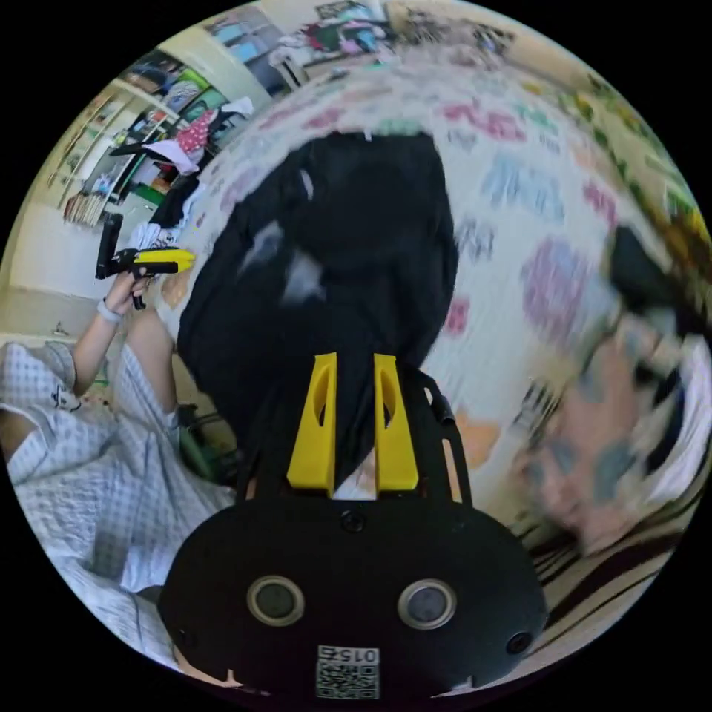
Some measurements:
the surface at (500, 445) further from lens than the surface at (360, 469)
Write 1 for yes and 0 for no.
0

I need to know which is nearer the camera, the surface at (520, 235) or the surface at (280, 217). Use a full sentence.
In the comparison between the surface at (520, 235) and the surface at (280, 217), the closer to the camera is the surface at (520, 235).

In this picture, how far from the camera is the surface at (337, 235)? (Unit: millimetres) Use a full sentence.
From the look of it, the surface at (337, 235) is 276 millimeters from the camera.

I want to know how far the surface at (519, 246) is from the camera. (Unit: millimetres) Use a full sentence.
The range from the camera to the surface at (519, 246) is 211 millimeters.

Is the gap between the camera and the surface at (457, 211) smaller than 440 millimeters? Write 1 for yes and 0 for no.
1

